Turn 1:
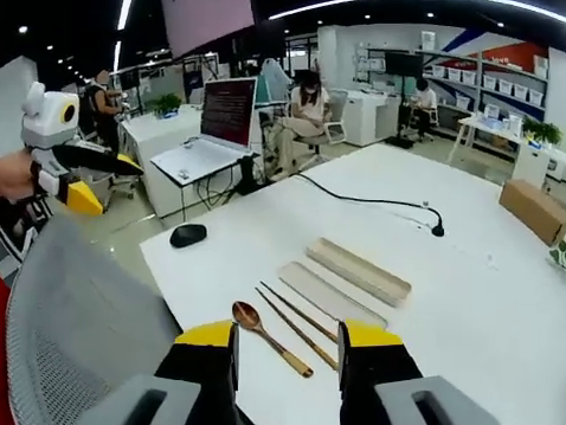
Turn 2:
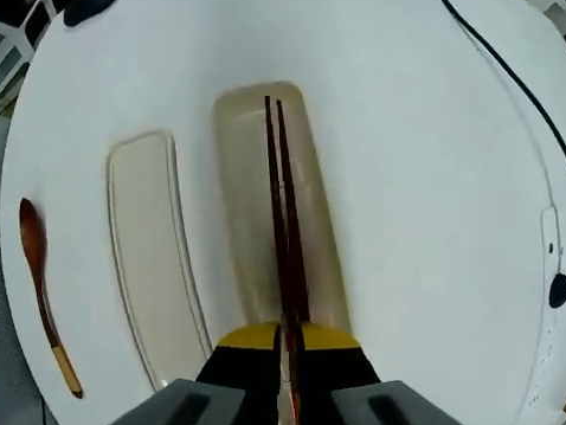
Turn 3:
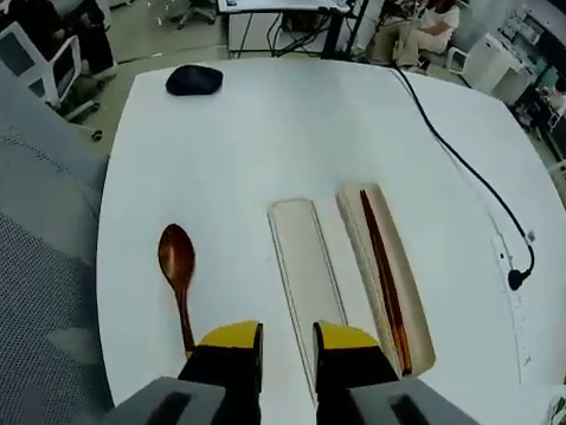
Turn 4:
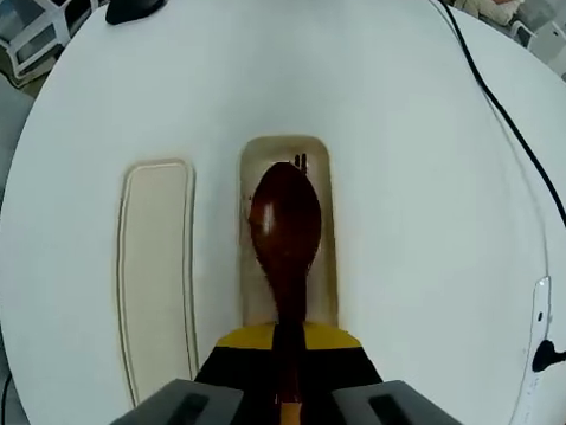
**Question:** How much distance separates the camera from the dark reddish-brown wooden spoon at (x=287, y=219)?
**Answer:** 0.4 feet

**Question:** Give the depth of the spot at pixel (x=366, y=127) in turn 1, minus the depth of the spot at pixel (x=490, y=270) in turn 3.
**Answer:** 11.6 feet

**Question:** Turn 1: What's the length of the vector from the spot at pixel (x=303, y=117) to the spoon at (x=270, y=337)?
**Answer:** 7.8 feet

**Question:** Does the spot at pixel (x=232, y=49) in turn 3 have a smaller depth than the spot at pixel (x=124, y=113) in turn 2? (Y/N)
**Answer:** N

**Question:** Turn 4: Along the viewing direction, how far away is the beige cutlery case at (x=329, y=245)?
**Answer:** 0.5 feet

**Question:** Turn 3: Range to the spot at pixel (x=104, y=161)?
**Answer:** 1.0 feet

